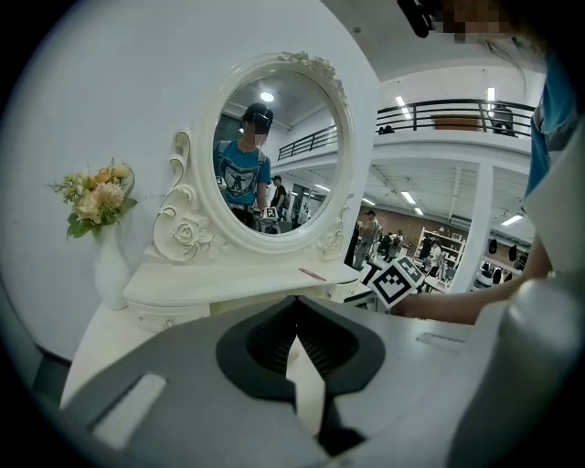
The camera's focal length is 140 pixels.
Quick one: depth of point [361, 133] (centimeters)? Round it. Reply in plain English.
The range from the camera to point [361, 133] is 51 cm.
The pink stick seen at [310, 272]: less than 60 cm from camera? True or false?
True.
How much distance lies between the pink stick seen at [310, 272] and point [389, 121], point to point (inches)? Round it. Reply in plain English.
distance from the pink stick seen at [310, 272] to point [389, 121] is roughly 142 in
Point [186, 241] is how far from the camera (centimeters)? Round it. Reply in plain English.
Along the camera's viewing axis, point [186, 241] is 27 cm out.
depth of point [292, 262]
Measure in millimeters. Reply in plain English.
From the lens, point [292, 262] is about 480 mm away.
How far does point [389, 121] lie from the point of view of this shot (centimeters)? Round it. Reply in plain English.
Seen from the camera, point [389, 121] lies at a depth of 212 cm.
